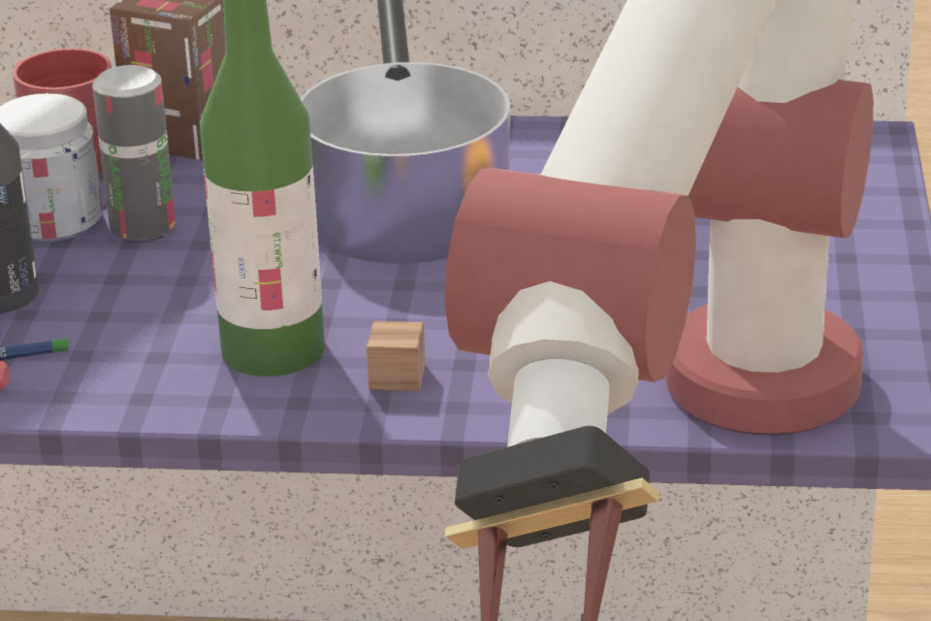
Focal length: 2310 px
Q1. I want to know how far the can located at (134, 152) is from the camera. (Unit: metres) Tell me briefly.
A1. Roughly 1.79 m.

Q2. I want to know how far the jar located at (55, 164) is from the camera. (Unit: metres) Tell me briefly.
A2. Roughly 1.81 m.

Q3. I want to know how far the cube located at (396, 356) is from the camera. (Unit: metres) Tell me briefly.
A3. Roughly 1.62 m.

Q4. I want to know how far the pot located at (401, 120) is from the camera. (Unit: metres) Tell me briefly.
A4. Roughly 1.92 m.

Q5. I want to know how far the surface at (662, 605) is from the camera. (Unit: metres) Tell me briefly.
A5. Roughly 2.49 m.

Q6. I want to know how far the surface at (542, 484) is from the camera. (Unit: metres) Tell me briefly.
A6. Roughly 1.18 m.

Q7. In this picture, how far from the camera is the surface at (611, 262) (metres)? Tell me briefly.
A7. Roughly 1.22 m.

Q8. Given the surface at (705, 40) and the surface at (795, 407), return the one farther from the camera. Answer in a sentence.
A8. It's the surface at (795, 407).

